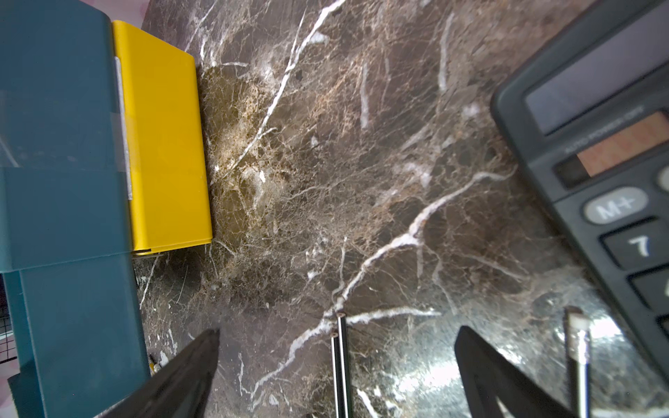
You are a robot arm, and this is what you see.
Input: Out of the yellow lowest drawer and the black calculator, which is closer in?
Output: The black calculator
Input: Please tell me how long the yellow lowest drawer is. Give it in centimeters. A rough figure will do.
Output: About 21 cm
